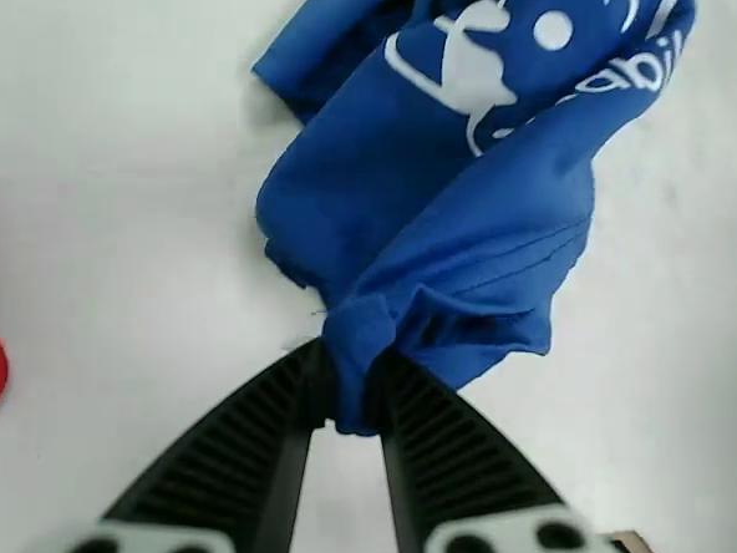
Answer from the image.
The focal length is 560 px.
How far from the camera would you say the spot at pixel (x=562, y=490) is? around 27.1 cm
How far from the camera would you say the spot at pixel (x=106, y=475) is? around 30.3 cm
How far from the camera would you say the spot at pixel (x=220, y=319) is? around 28.3 cm
